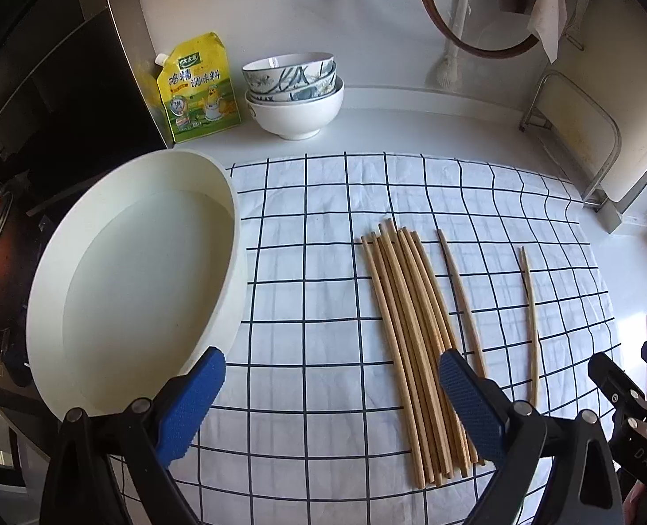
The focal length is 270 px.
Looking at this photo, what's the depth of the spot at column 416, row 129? 37.2 centimetres
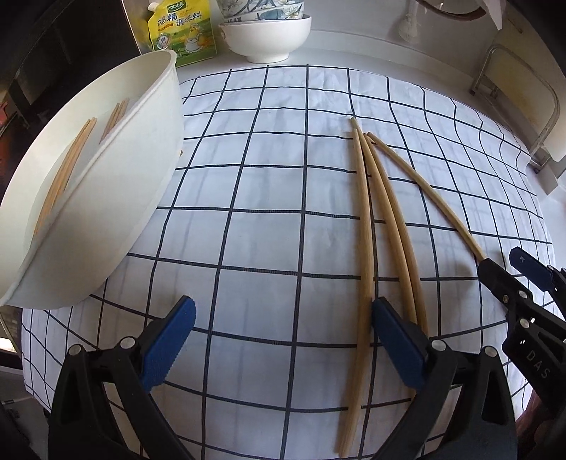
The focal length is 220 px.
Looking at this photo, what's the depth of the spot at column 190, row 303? 10.2 centimetres
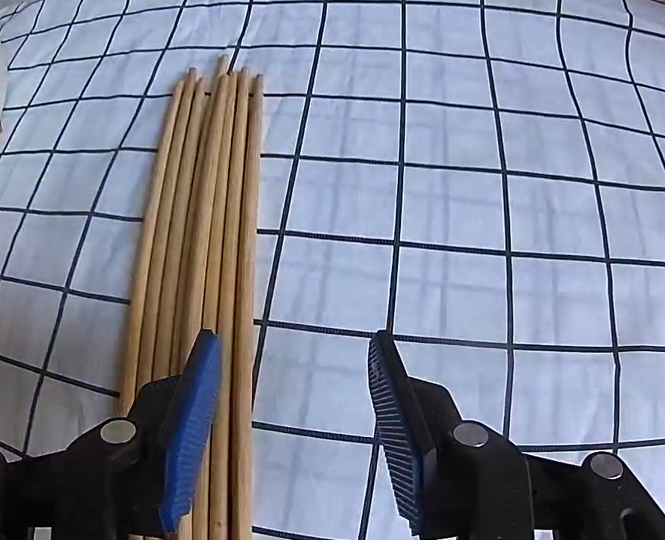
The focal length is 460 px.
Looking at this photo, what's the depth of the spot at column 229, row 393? 15.9 centimetres
